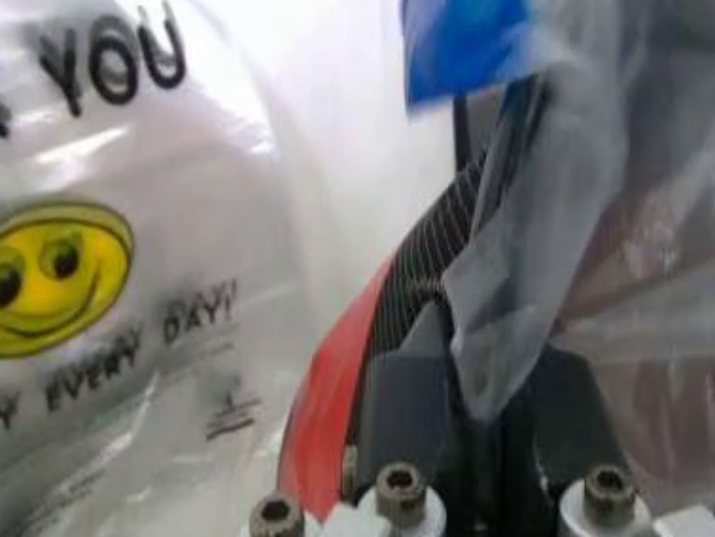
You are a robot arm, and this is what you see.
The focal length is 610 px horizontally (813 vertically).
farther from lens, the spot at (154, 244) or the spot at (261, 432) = the spot at (261, 432)
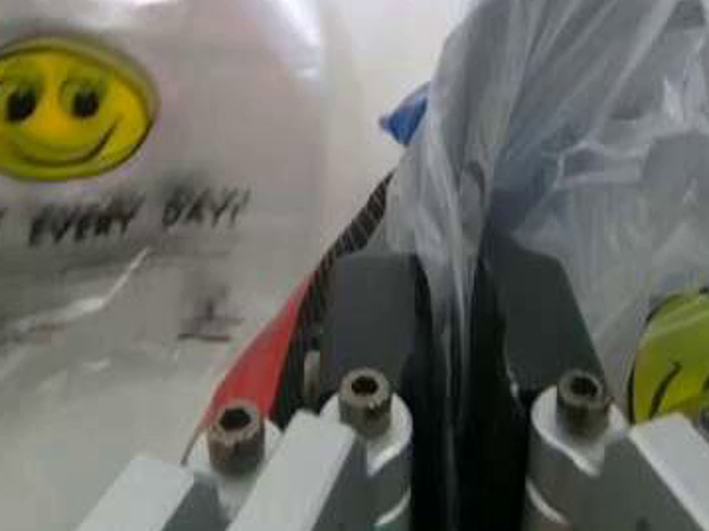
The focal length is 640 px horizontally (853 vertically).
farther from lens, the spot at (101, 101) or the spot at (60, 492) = the spot at (60, 492)
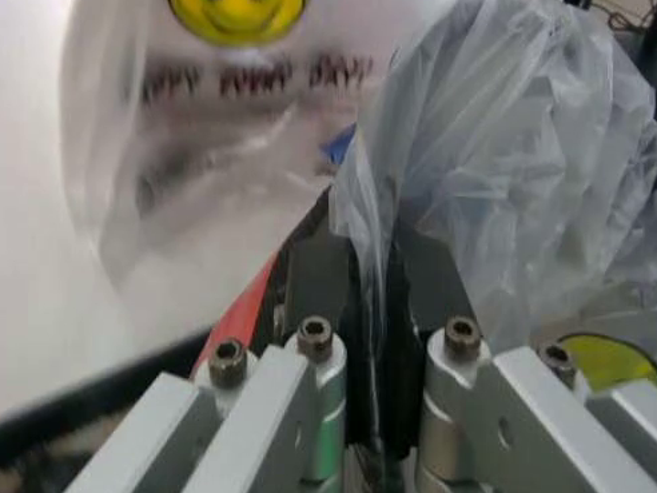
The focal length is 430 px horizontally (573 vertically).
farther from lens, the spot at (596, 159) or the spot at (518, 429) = the spot at (596, 159)
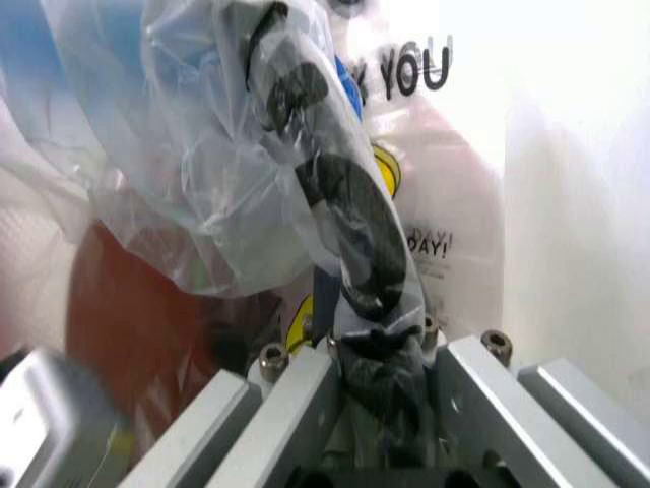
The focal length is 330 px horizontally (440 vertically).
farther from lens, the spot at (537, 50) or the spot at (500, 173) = the spot at (537, 50)
